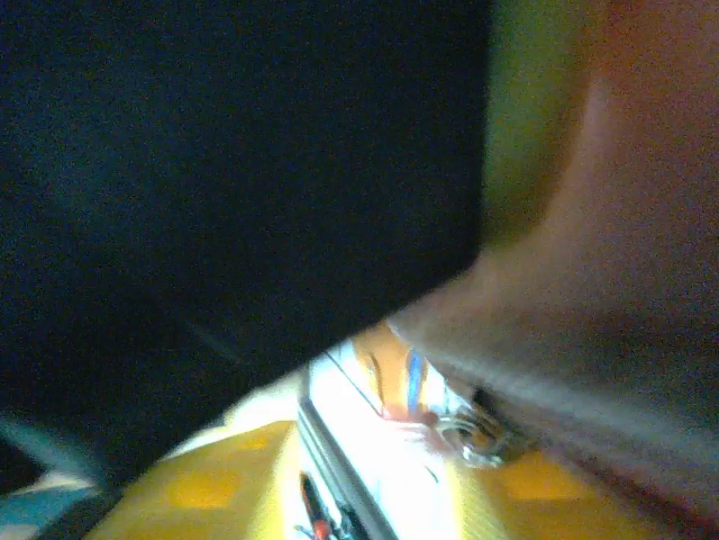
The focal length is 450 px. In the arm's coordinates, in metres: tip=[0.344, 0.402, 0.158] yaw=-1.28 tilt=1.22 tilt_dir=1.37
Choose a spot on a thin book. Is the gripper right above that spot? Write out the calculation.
Thin book: pixel (376, 450)
Going straight down, the gripper lands: right of the image
Gap right in the image: about -0.315 m
Gap up in the image: about -0.139 m
Image right, in the arm's axes = (cos(yaw), sin(yaw)) = (cos(-1.28), sin(-1.28)) = (0.287, -0.958)
Image up, in the arm's axes = (-sin(yaw), cos(yaw)) = (0.958, 0.287)
Move = gap right * image right + gap up * image up = -0.315 * (0.287, -0.958) + (-0.139) * (0.958, 0.287) = (-0.224, 0.262) m
Target = tip + move = (0.344, 0.402) + (-0.224, 0.262) = (0.120, 0.664) m
Length of the move = sqrt((-0.224)^2 + 0.262^2) = 0.345 m
Lined up (within 0.02 m)? 0.345 >= 0.02, so no
